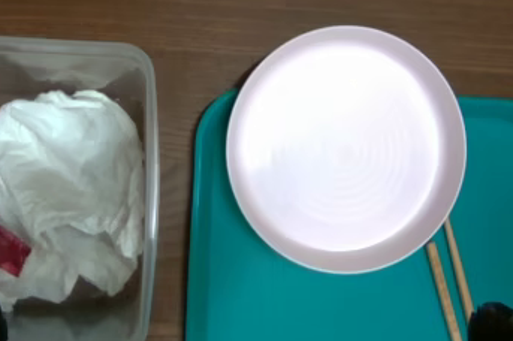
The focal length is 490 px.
Judging by the image, how wide do you think the white bowl at [349, 145] is? Answer in centimeters. Around 18.7 centimeters
Work out how far the white bowl at [349, 145] is from the camera's viewpoint. Answer in centimeters. Around 38.9 centimeters
